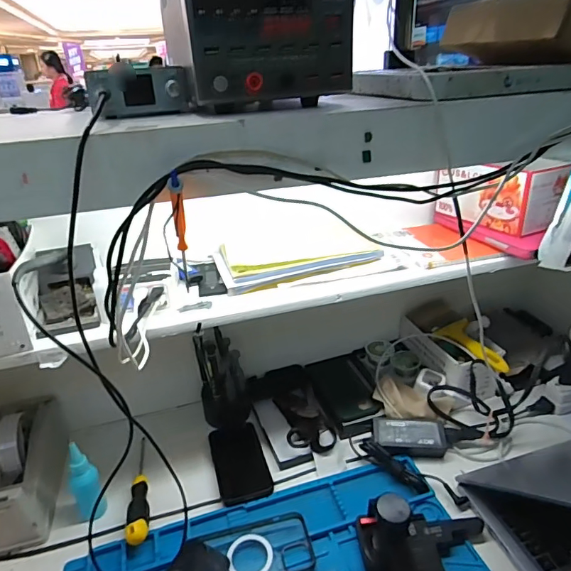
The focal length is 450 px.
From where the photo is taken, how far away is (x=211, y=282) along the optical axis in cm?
62.8

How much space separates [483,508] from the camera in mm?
580

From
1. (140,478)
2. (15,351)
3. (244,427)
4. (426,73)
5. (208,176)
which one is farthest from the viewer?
(244,427)

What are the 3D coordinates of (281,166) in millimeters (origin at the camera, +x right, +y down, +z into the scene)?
(-3, -101, 382)

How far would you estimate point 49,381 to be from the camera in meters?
0.737

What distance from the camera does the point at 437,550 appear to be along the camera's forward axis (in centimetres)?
53.3

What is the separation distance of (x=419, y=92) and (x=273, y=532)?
535 mm

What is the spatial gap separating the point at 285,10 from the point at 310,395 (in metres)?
0.605

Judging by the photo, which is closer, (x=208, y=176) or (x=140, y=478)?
(x=208, y=176)

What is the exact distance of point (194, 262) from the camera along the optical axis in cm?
68.8

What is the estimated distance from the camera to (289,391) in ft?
2.666

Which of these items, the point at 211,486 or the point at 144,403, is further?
the point at 144,403

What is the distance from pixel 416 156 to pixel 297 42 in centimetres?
14.5

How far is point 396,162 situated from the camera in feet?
1.349

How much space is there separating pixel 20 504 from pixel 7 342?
0.223 metres

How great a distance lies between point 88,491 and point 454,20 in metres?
0.758

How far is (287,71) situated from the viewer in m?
0.391

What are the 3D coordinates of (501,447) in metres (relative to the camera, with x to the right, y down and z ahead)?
(0.326, 0.245, 0.681)

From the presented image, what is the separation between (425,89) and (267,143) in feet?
0.523

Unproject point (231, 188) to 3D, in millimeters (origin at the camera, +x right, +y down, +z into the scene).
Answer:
(-44, -79, 368)

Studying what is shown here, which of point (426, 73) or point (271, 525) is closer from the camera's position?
point (426, 73)

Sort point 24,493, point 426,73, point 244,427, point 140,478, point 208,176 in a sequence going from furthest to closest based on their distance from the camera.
point 244,427 > point 140,478 > point 24,493 > point 426,73 > point 208,176

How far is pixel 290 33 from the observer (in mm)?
381
